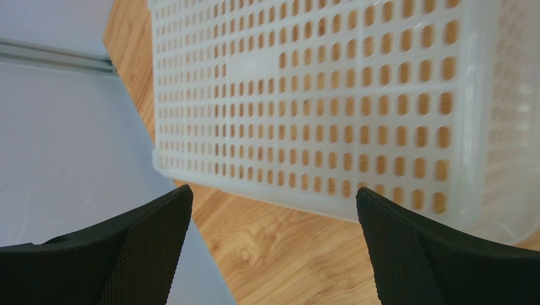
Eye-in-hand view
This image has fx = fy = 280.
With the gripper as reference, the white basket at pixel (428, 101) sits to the right.
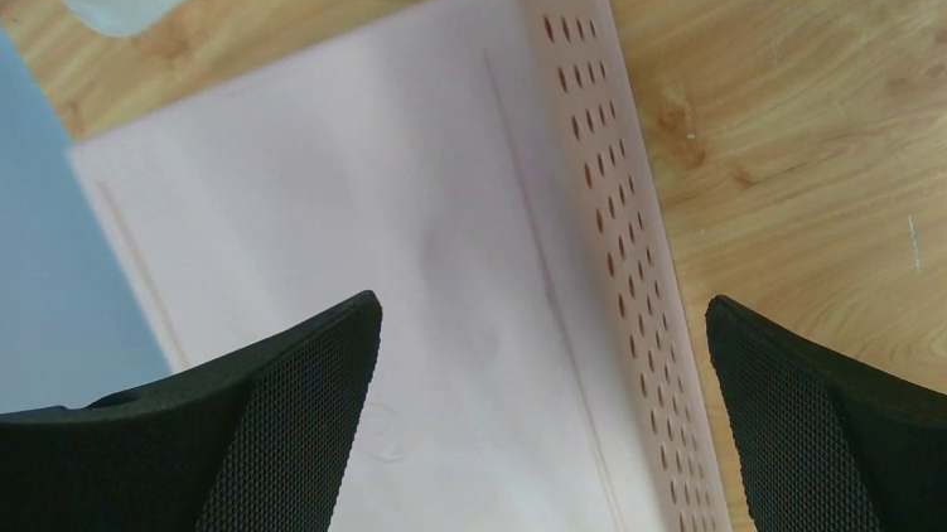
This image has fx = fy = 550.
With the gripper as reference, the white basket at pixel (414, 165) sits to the left.
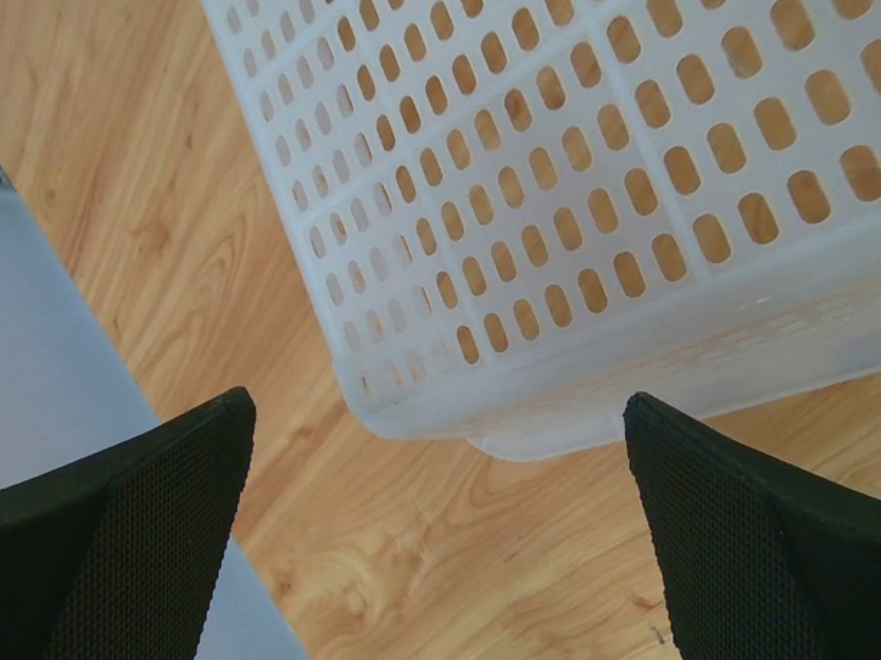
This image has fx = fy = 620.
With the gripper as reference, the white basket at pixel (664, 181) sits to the right.
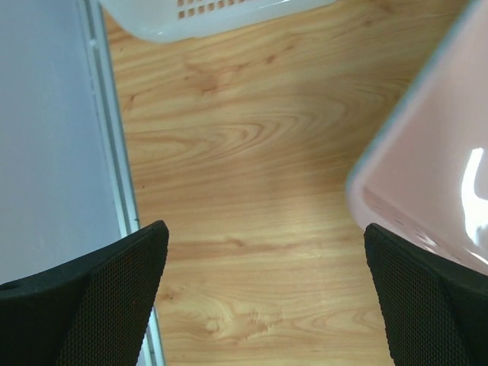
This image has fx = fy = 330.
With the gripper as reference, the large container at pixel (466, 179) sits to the right.
